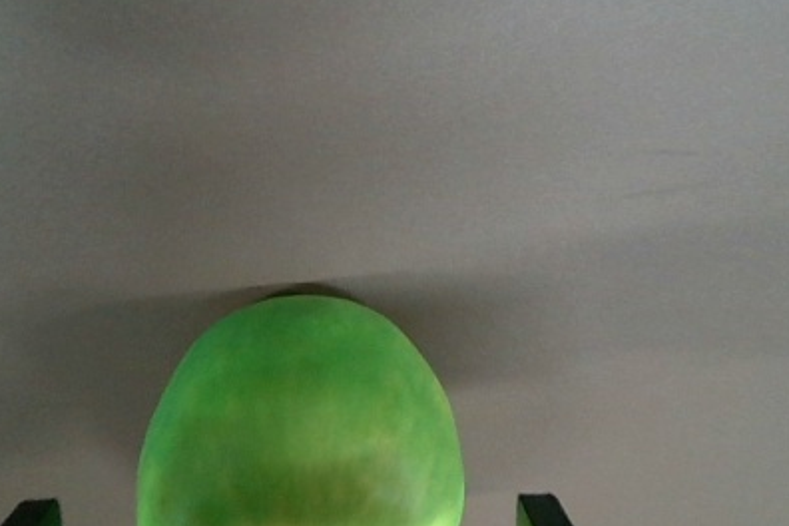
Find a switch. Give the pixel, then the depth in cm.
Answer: I can't find the switch in this picture.
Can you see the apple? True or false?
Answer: True.
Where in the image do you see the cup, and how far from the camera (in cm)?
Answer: I can't spot any cup.
